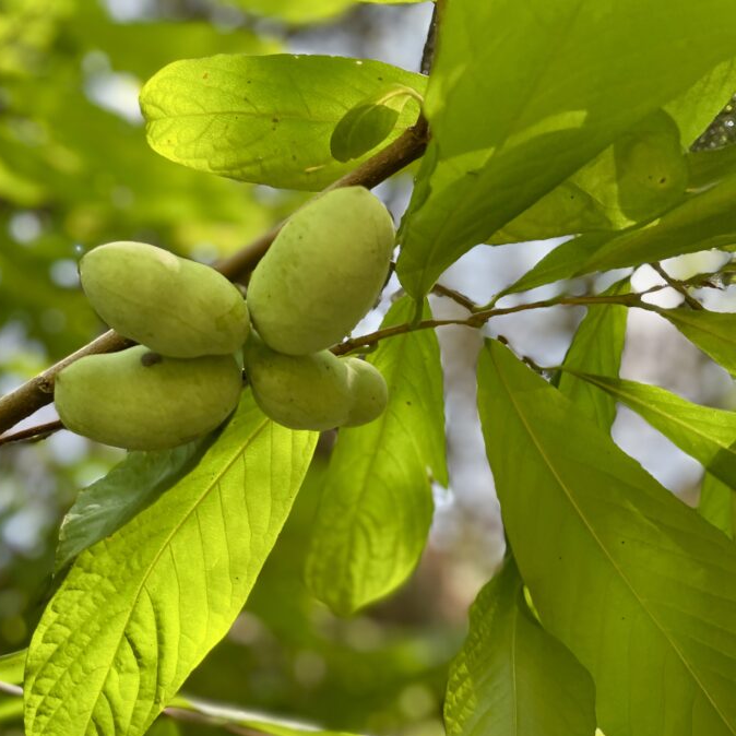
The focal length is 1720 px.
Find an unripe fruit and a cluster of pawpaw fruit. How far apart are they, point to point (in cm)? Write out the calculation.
Unripe fruit: pixel (146, 398), depth ≈ 66.6 cm
Cluster of pawpaw fruit: pixel (232, 324), depth ≈ 66.7 cm
Offset in the image plane ≈ 4.4 cm
Depth offset = 66.7 − 66.6 = 0.1 cm
Distance = √(offset in the image plane² + depth offset²) = √(4.4² + 0.1²) = 4.4 cm
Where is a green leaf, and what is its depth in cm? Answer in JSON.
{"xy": [155, 604], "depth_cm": 77.4}
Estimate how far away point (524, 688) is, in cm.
76.2
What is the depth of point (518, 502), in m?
0.76
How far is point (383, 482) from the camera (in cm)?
97.4
